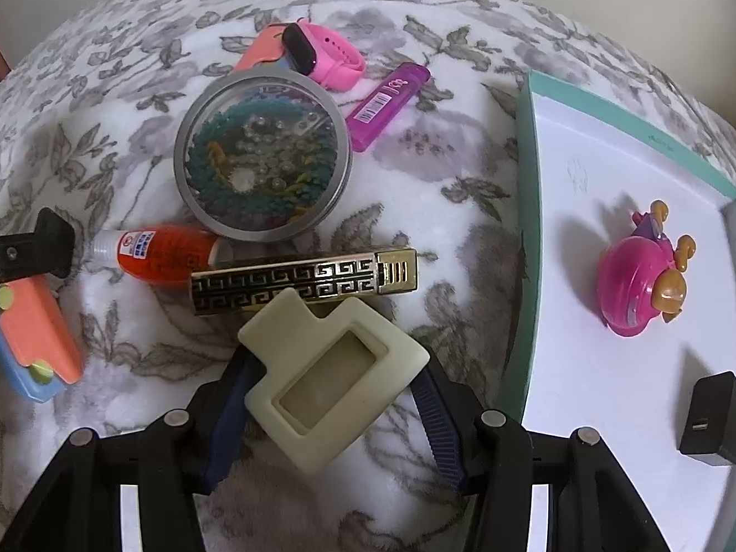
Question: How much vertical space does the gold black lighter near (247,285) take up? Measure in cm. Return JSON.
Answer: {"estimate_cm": 3.2}

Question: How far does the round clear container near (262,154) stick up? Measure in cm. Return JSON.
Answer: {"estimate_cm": 5.2}

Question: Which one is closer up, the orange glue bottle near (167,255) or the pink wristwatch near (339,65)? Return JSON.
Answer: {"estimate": "orange glue bottle"}

